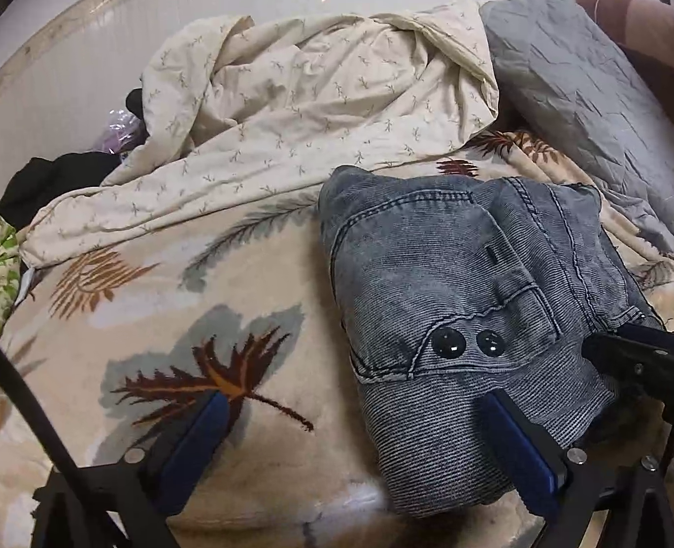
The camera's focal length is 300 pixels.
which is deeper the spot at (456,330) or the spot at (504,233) The spot at (504,233)
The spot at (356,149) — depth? Approx. 15.3 inches
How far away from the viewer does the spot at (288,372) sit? Approx. 6.7 inches
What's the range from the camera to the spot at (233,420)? Approx. 5.8 inches
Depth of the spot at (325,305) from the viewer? Approx. 8.3 inches
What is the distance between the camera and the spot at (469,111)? Approx. 16.2 inches
